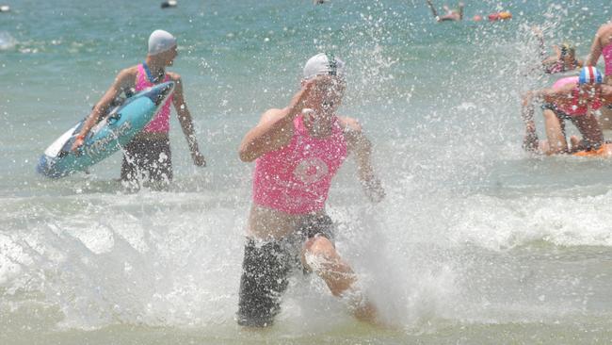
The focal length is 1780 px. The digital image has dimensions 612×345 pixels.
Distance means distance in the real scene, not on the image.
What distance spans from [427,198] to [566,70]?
798 cm

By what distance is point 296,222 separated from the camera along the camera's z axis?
372 inches

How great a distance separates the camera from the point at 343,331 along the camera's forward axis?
32.7 ft

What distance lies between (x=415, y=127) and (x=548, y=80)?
19.8ft

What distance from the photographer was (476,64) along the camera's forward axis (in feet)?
128

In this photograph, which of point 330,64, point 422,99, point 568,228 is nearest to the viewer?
point 330,64

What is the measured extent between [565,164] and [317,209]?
31.9 ft

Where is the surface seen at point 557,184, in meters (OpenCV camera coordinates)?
(2.41, 0.11, 17.09)

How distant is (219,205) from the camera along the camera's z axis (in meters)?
16.3

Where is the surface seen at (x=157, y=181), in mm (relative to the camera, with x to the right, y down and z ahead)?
(-1444, 87, 17359)

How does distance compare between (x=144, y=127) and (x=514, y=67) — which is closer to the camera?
(x=144, y=127)

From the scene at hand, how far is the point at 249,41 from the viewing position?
5575 cm

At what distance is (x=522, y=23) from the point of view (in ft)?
165

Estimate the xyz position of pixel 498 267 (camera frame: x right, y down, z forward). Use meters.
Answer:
(1.34, 0.66, 12.45)

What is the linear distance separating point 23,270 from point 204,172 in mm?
7530

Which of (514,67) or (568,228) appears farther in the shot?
(514,67)

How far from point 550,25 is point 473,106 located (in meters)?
14.1

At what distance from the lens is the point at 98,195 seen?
17.5 meters

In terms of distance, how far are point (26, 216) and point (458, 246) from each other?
14.1ft

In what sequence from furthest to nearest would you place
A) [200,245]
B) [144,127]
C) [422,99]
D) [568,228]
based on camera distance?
[422,99]
[144,127]
[568,228]
[200,245]

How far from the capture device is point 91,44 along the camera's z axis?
5956cm

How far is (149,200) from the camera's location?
55.3 feet

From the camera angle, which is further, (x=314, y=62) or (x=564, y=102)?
(x=564, y=102)
